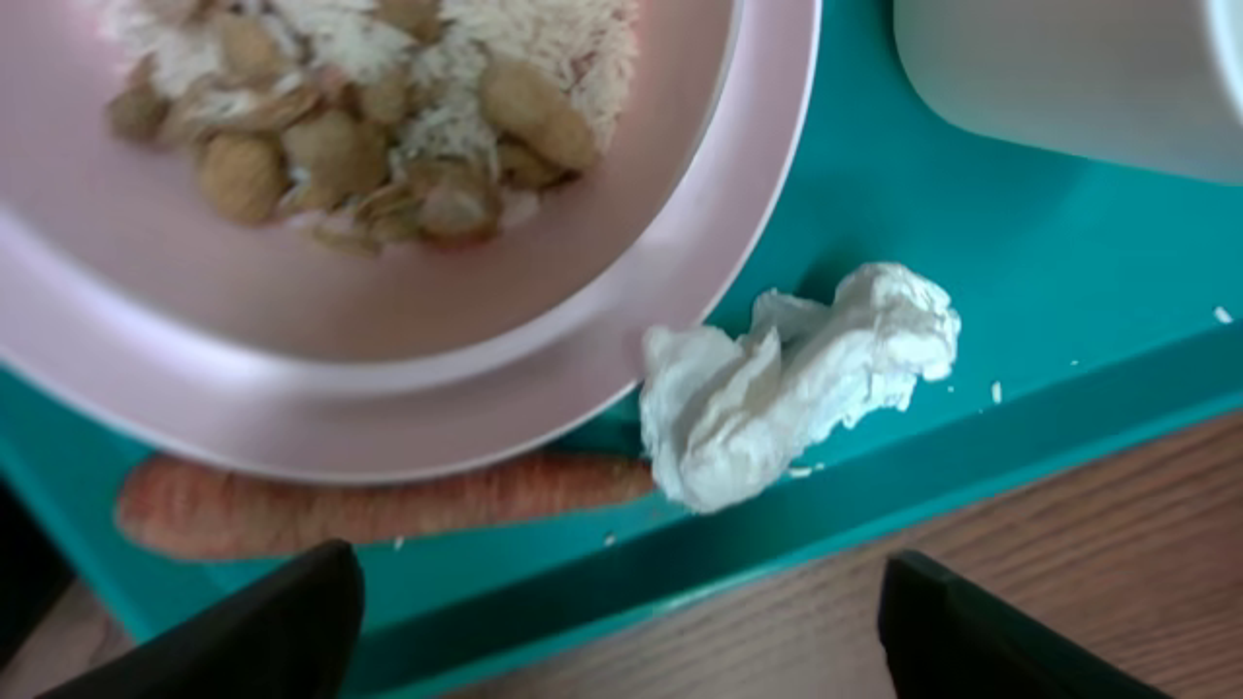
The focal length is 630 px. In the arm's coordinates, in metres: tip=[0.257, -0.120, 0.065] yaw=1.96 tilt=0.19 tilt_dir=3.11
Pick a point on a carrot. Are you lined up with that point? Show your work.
Carrot: pixel (201, 513)
Going straight down, the gripper lands at: (598, 410)
Error right in the image ≈ -0.088 m
Error up in the image ≈ -0.014 m
Image right, in the arm's axes = (cos(yaw), sin(yaw)) = (cos(1.96), sin(1.96)) = (-0.379, 0.925)
Image up, in the arm's axes = (-sin(yaw), cos(yaw)) = (-0.925, -0.379)
Move = error right * image right + error up * image up = -0.088 * (-0.379, 0.925) + (-0.014) * (-0.925, -0.379) = (0.046, -0.076) m
New position = tip + move = (0.257, -0.120) + (0.046, -0.076) = (0.303, -0.196) m
Length of the move = sqrt(0.046^2 + (-0.076)^2) = 0.089 m
Lined up (within 0.02 m)? 0.089 >= 0.02, so no
